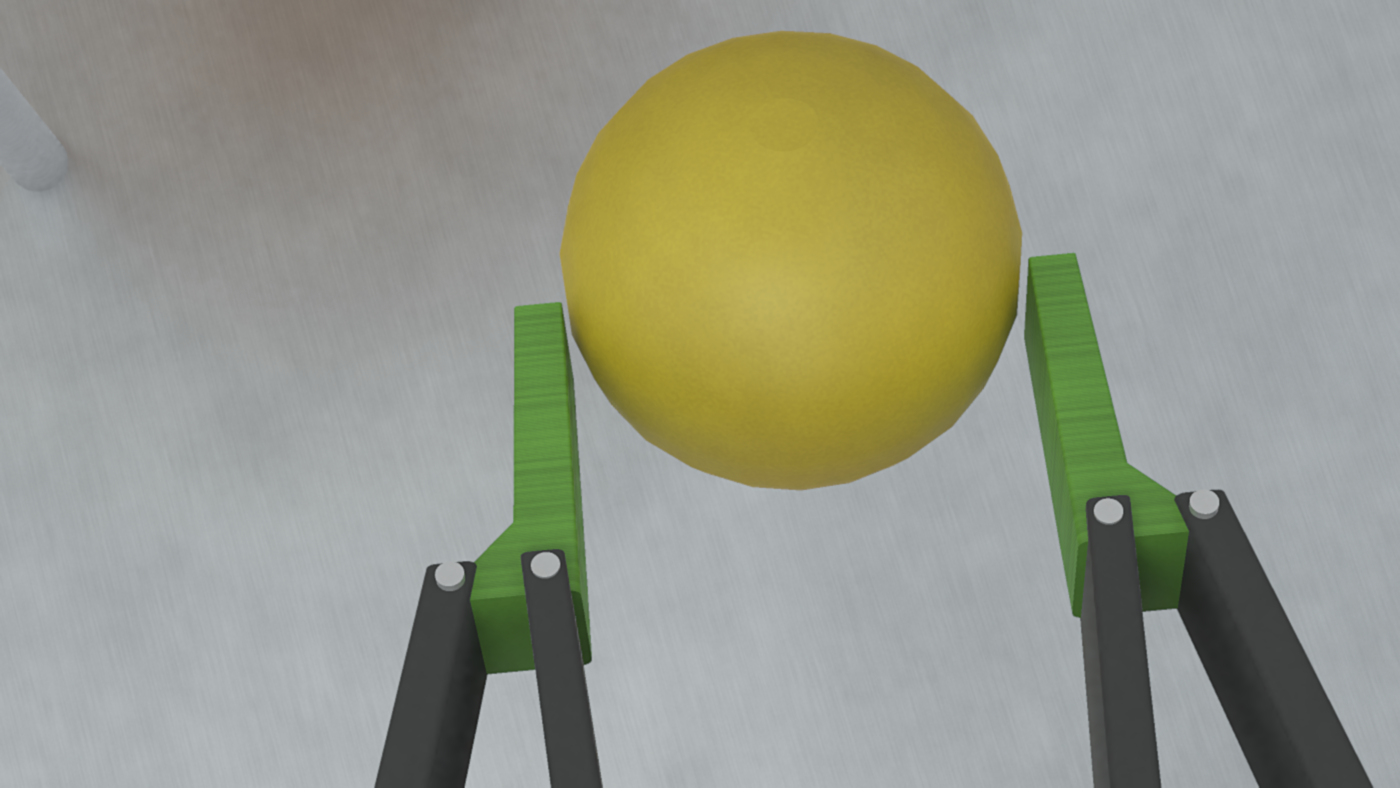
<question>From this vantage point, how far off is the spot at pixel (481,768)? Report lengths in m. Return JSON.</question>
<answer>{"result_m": 1.38}</answer>
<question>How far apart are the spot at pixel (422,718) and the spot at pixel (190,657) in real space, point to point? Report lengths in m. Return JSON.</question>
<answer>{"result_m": 0.96}</answer>
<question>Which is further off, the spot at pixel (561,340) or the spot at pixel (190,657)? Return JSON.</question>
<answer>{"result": "spot at pixel (190,657)"}</answer>
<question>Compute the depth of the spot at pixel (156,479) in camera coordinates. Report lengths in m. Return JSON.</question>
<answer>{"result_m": 1.41}</answer>
